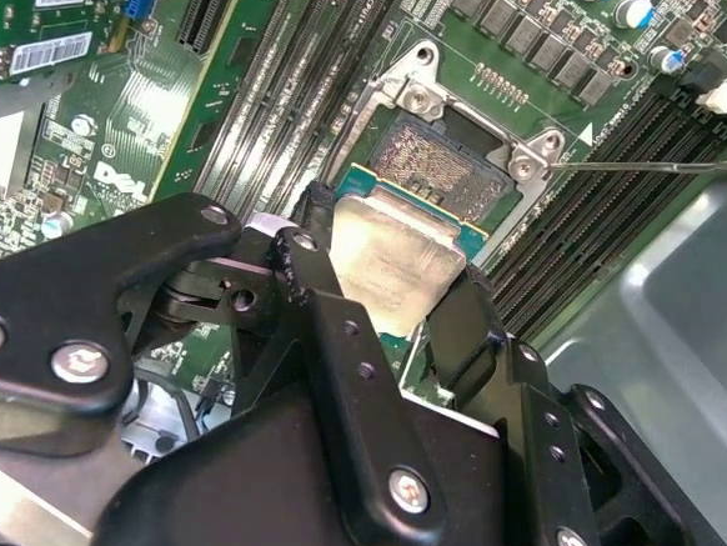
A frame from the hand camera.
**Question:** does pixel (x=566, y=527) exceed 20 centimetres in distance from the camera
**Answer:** Nope

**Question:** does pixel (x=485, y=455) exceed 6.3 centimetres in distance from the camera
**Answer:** Yep

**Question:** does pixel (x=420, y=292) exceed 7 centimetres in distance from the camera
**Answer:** Yep

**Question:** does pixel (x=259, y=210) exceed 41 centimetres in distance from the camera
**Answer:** Nope

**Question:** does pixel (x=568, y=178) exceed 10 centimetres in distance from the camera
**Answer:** Yep

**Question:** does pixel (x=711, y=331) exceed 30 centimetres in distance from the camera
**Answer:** Nope

